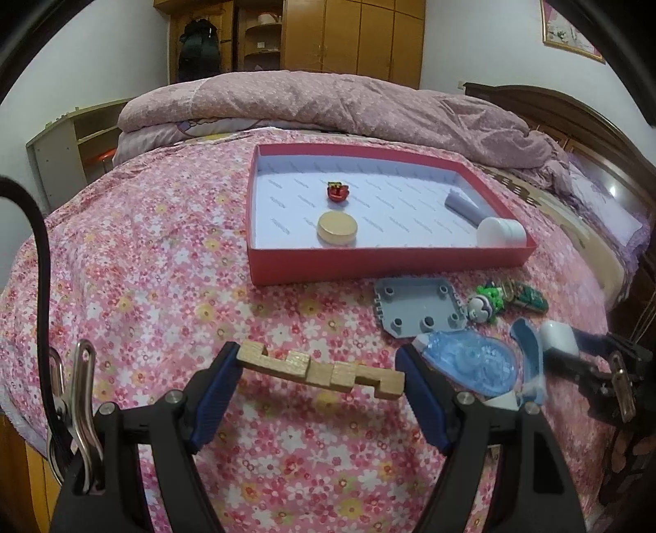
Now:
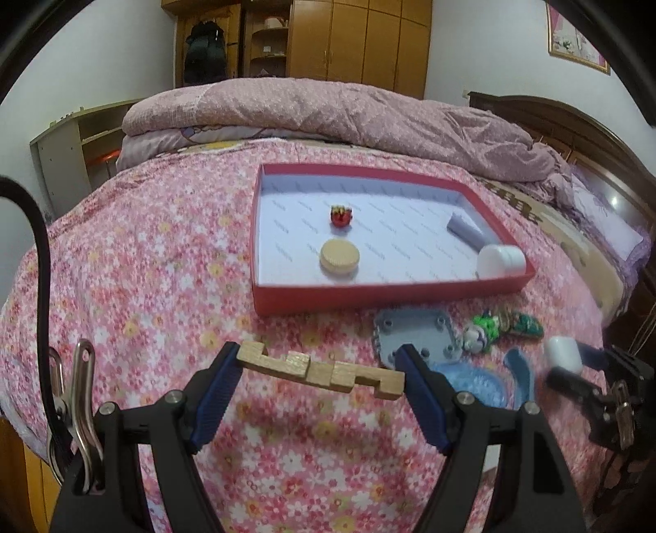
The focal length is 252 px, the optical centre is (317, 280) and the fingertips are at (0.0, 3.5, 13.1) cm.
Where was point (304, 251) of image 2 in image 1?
[300, 224]
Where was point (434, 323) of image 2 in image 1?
[436, 291]
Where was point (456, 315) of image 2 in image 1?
[458, 285]
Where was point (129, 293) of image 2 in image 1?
[124, 271]
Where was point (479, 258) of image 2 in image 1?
[478, 231]
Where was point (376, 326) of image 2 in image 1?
[377, 294]
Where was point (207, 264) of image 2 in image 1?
[203, 239]
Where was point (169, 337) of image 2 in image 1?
[163, 311]
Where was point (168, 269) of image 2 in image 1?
[164, 246]
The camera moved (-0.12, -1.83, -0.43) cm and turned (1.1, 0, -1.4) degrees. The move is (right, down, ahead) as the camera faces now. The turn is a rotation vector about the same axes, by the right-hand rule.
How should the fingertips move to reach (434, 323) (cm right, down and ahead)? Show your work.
Same point in image 1: (436, 291)
Lens distortion: too large to triangulate
Depth by eye ≈ 17.3 cm
Right of the camera ≈ 8.8 cm
Down from the camera ≈ 3.3 cm
Offset = (right, down, depth) - fingertips = (8.8, 3.3, 17.3) - (0.0, 3.5, 13.1) = (8.8, -0.2, 4.2) cm
Between the fingers? no
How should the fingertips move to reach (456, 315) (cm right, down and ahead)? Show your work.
Same point in image 1: (458, 285)
Lens distortion: too large to triangulate
Depth by eye ≈ 18.5 cm
Right of the camera ≈ 11.6 cm
Down from the camera ≈ 2.9 cm
Offset = (right, down, depth) - fingertips = (11.6, 2.9, 18.5) - (0.0, 3.5, 13.1) = (11.6, -0.6, 5.4) cm
Between the fingers? no
